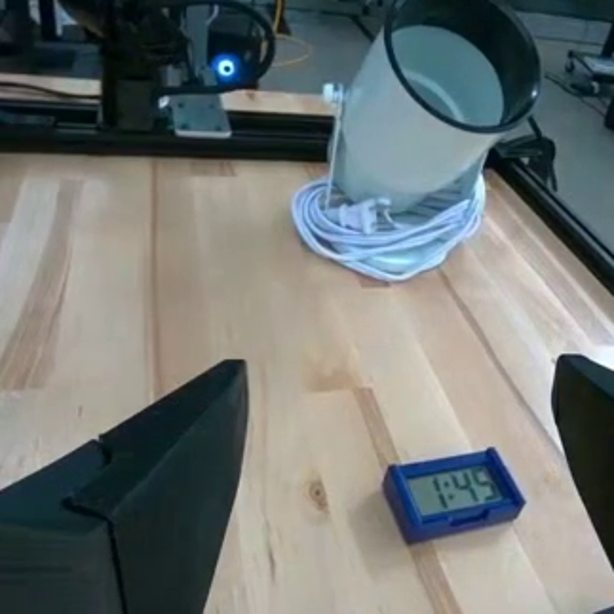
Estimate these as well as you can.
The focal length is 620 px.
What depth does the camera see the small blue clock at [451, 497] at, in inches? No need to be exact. 12 in
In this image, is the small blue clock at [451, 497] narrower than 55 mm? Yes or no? yes
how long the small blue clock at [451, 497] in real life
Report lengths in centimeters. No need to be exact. 6 cm
